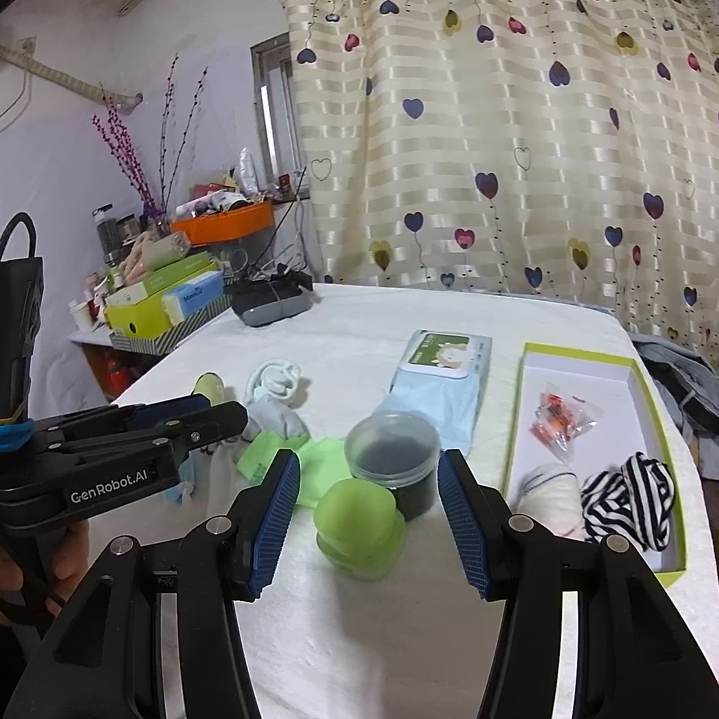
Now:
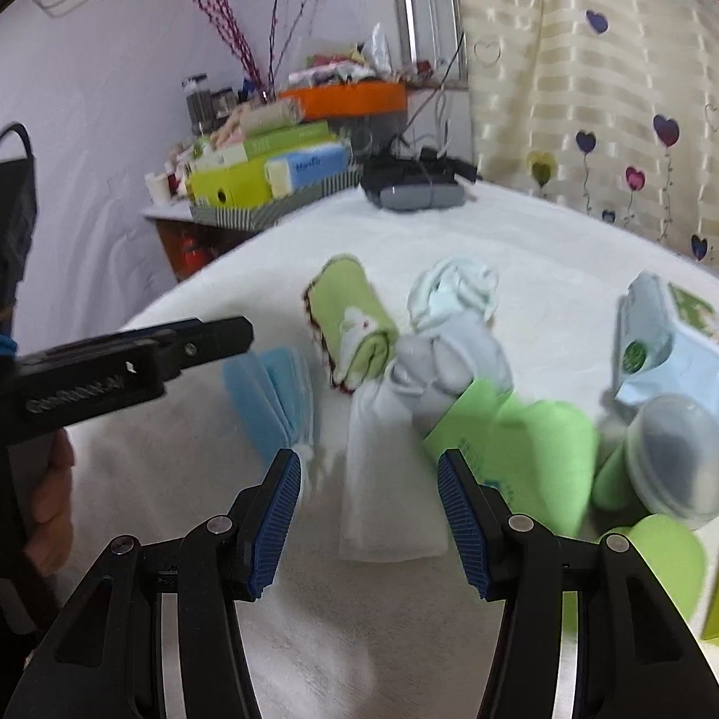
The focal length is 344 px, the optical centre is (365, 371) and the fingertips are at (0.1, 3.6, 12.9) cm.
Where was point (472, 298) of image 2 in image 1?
[276, 386]
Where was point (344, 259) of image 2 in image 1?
[208, 374]
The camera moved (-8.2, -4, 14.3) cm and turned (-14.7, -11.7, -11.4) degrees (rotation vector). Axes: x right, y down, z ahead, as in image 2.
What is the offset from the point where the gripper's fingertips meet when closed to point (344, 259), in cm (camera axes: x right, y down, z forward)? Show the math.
Match in image 1: (208, 374)
Lens distortion: too large to triangulate
Depth by eye ≈ 25.3 cm
Right of the camera ≈ -1.6 cm
Down from the camera ≈ -8.6 cm
Offset = (right, down, depth) − fingertips = (-1.6, -8.6, 25.3) − (0.1, 3.6, 12.9) = (-1.7, -12.2, 12.4) cm
If I closed now, would that point be between the fingertips? no
